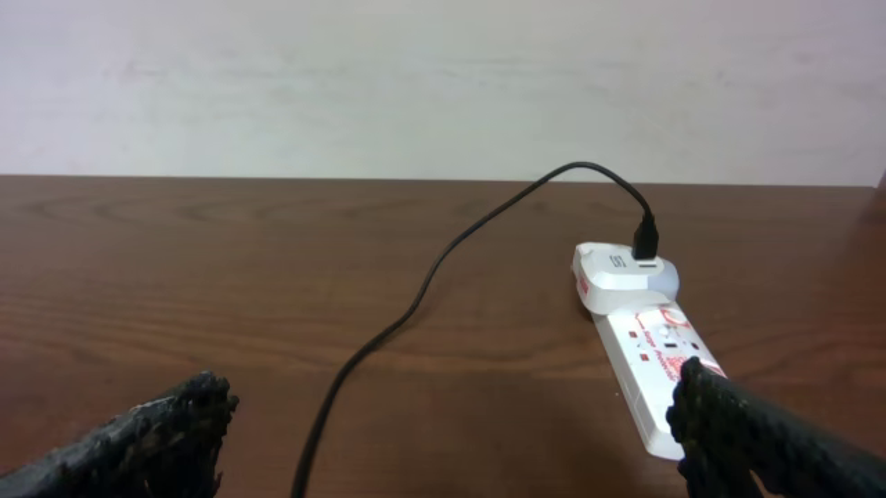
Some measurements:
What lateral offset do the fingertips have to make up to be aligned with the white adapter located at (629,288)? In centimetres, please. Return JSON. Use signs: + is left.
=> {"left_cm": -13.8}
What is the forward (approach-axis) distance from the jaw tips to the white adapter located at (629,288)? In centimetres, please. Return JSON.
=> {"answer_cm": 21.5}
